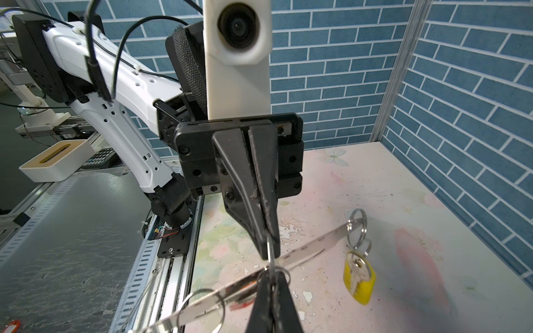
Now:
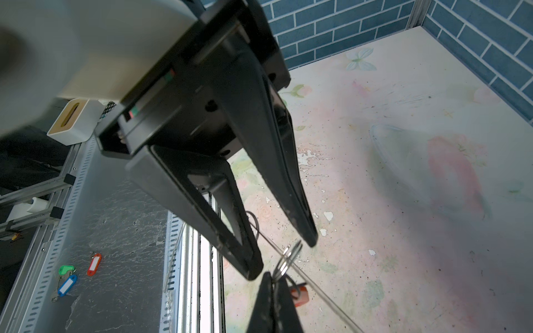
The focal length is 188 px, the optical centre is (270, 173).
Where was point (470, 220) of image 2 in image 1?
[439, 314]
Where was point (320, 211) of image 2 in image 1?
[299, 290]
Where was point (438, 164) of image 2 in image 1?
[405, 253]
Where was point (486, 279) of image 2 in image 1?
out of view
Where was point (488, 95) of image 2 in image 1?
[434, 200]
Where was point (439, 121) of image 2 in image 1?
[401, 216]
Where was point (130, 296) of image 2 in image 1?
out of view
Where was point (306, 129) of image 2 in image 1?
[290, 205]
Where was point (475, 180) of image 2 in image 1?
[438, 273]
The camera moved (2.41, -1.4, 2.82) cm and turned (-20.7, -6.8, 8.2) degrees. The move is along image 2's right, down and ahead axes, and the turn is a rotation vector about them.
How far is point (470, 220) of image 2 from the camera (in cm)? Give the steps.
Match in image 1: (439, 314)
Lens distortion: small, but non-square pixels can throw off triangulation
Estimated depth ≈ 34.8 cm
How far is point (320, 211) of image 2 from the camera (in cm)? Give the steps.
Match in image 1: (299, 290)
Lens distortion: small, but non-square pixels can throw off triangulation
Estimated depth ≈ 41.4 cm
